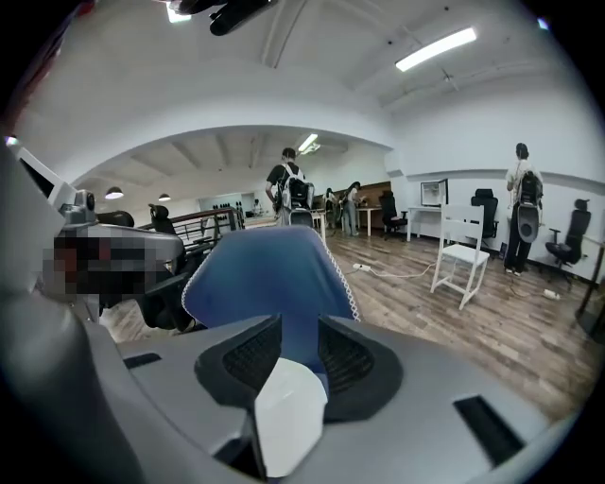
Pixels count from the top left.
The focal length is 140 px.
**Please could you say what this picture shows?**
It shows a gripper's view of an office-like room with people, chairs and desks, and a blue object close in front.

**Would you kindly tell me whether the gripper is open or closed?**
The gripper appears to be open.

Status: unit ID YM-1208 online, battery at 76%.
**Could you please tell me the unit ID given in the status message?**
YM-1208

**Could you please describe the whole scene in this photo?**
A wide, fisheye view shows a bright room with white walls, ceiling lights and a wood-look floor. A blue object with a pale edge is right in front of the gripper, and a white chair, several black office chairs and some desks stand further back. A few people are standing around the room, some of them wearing backpacks.

**What's the camera's distance to point (256, 223) in centimetres?**
148 cm

